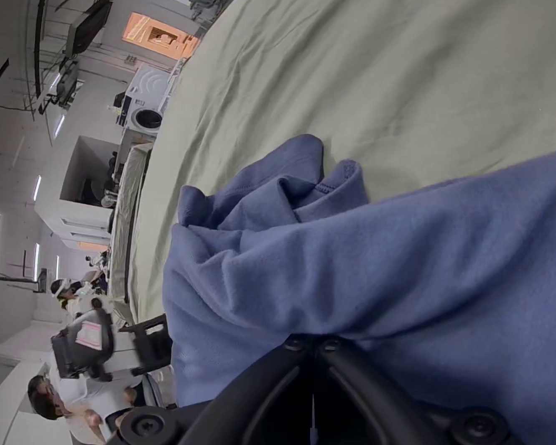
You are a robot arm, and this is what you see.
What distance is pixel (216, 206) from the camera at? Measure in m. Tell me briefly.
About 0.162 metres.

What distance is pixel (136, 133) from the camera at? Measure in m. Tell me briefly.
About 2.715 metres.

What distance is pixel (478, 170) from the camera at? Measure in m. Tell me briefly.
About 0.063 metres.

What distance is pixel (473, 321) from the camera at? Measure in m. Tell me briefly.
About 0.056 metres.

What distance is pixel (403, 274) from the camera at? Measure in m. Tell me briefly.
About 0.069 metres.

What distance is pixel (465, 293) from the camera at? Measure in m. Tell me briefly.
About 0.057 metres.

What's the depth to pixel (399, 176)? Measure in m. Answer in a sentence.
I'd say 0.088 metres.

